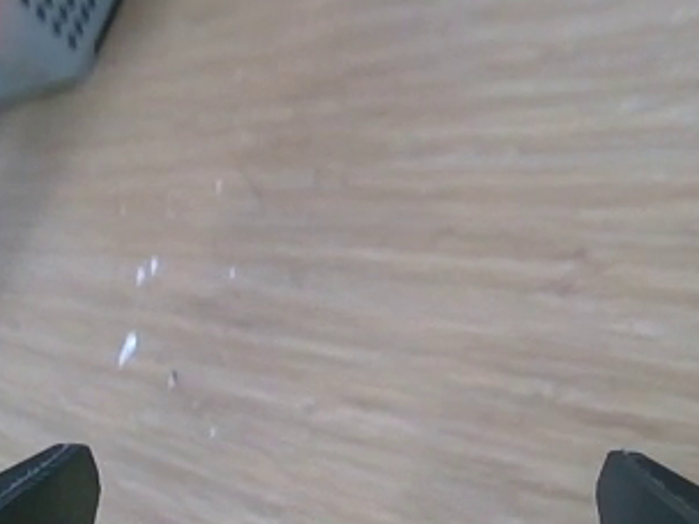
From the look of it, the spot at pixel 146,440 is 0.39 m from the camera.
The z-distance from the camera to the spot at pixel 180,97 is 0.51 m.
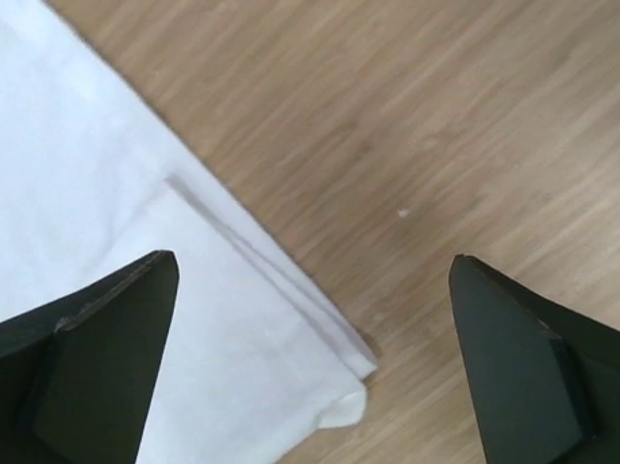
From the look of it, the spot at pixel 173,72 is 0.27 m from the camera.
The z-distance from the camera to the spot at pixel 558,331 is 0.09 m.
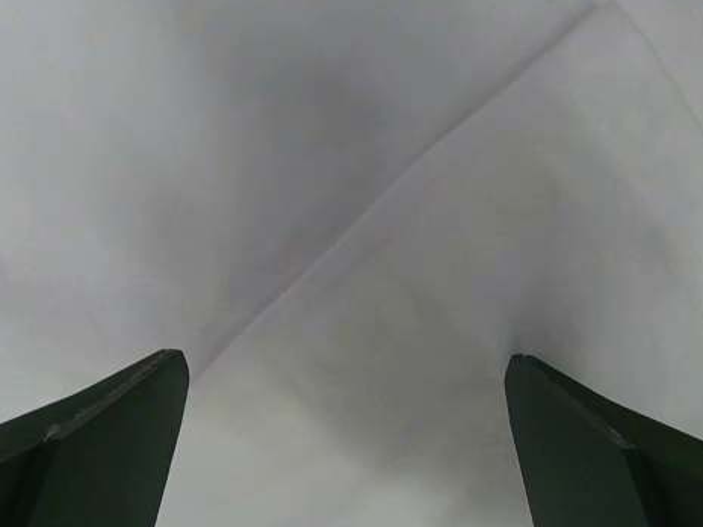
From the look of it, the spot at pixel 371,55 is 0.14 m from the camera.
The z-distance from the camera to the spot at pixel 0,417 is 0.21 m.
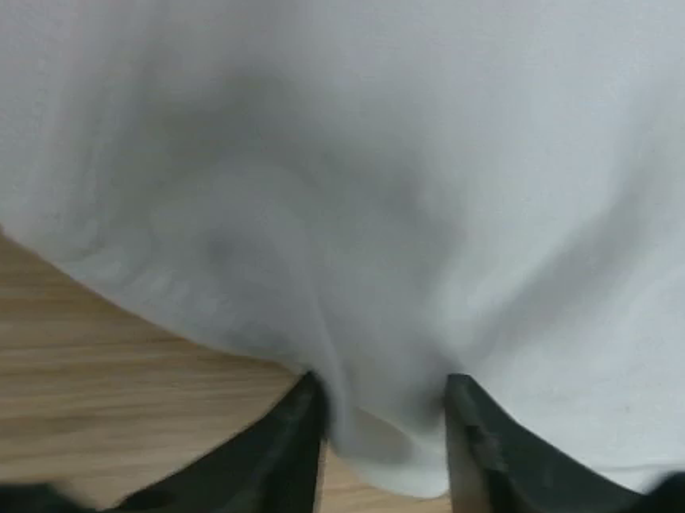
From the look of it, the spot at pixel 490,302 is 0.14 m from the camera.
The z-distance from the camera to the spot at pixel 375,221 is 0.13 m.
